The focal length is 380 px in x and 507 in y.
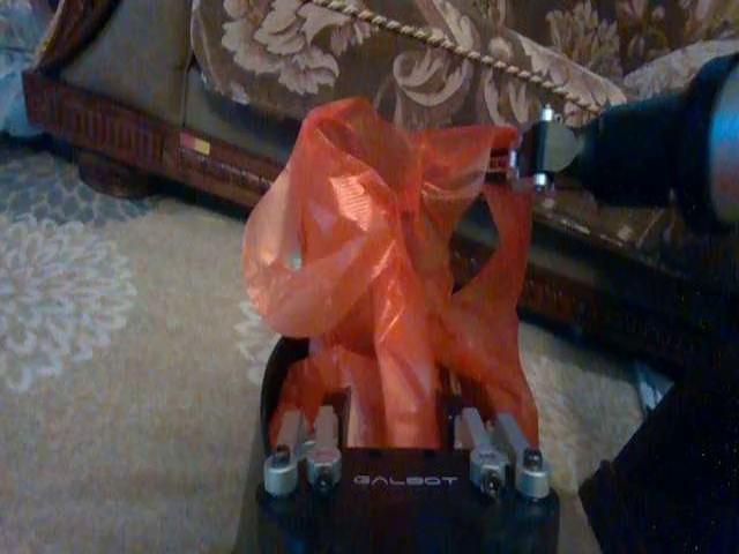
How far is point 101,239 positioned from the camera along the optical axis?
700 millimetres

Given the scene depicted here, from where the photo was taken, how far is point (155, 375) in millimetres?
558

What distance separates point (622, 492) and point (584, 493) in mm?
71

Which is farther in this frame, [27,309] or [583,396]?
[583,396]

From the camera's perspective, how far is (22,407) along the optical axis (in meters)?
0.469

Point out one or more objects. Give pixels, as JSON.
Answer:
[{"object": "trash bin", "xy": [271, 375]}]

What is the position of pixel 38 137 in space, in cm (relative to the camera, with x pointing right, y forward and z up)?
(-73.1, 81.3, 23.3)

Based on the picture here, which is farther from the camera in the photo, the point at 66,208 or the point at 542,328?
the point at 542,328

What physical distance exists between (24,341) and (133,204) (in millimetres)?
330

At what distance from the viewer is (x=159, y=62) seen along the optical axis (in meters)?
0.672

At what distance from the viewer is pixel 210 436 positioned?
20.84 inches

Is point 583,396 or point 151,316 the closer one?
point 151,316

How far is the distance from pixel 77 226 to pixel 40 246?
0.069 meters

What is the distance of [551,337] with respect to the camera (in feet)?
3.359

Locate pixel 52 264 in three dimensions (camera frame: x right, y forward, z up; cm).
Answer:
(-54.0, 62.6, 2.0)

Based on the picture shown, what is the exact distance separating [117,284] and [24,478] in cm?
28.0

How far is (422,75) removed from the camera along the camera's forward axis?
640 millimetres

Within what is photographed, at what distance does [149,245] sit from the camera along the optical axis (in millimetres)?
736
